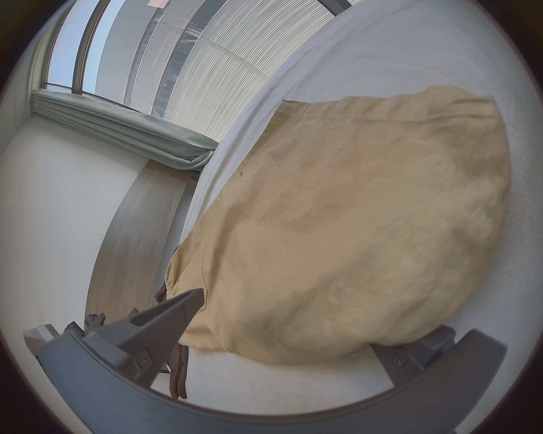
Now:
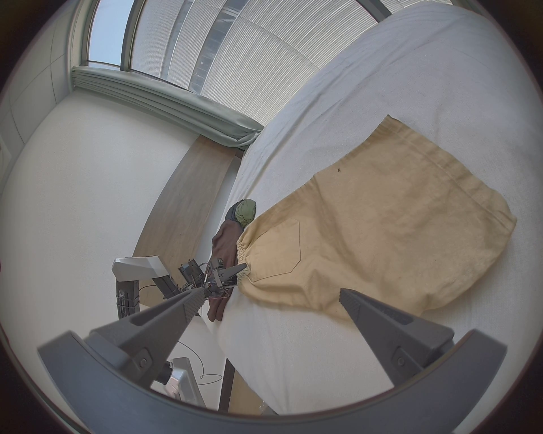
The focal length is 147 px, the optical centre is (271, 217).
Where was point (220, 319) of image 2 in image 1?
[184, 396]
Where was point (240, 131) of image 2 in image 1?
[192, 151]
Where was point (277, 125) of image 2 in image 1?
[227, 140]
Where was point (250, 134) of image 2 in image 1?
[204, 153]
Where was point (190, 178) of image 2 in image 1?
[138, 212]
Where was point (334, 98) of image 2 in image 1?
[290, 84]
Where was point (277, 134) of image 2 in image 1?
[227, 148]
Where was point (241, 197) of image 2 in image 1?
[189, 234]
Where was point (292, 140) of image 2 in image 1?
[237, 151]
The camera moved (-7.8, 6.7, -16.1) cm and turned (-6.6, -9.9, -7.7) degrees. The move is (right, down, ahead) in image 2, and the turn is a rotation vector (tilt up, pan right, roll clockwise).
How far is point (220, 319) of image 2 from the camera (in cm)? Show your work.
In image 1: (184, 396)
Lens distortion: too large to triangulate
Depth by eye ≈ 45.2 cm
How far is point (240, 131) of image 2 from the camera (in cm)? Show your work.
In image 1: (192, 151)
Lens distortion: too large to triangulate
Depth by eye ≈ 118.3 cm
